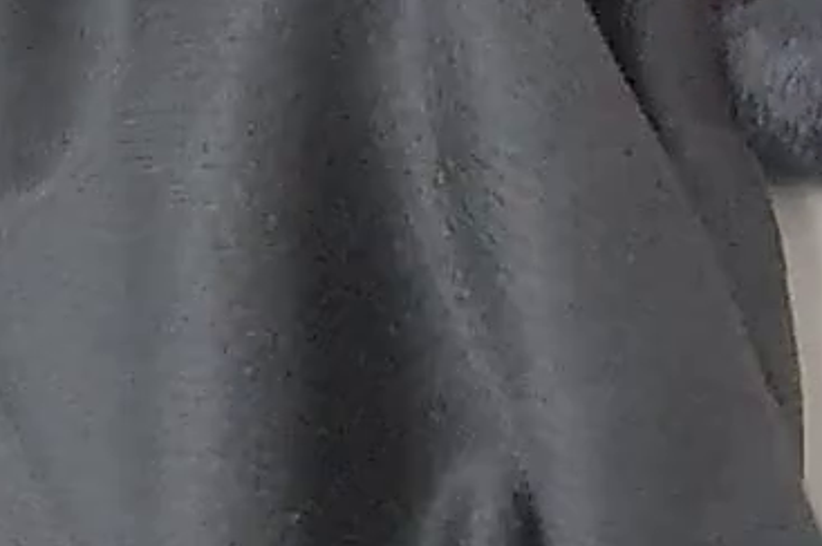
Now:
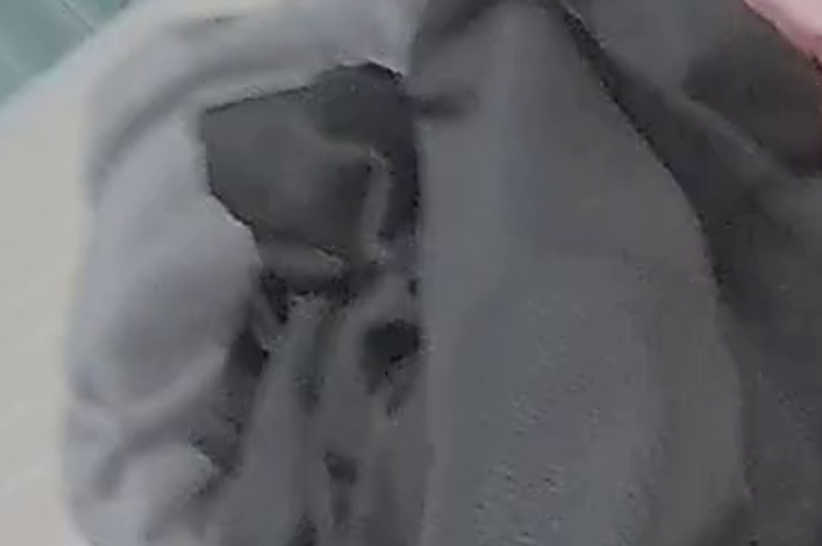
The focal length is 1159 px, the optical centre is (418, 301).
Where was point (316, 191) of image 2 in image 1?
out of view
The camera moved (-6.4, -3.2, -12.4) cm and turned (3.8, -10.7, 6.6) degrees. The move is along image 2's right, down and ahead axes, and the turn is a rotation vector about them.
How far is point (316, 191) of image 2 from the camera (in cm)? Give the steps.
In image 1: out of view, so can't triangulate
Estimated depth ≈ 34.8 cm
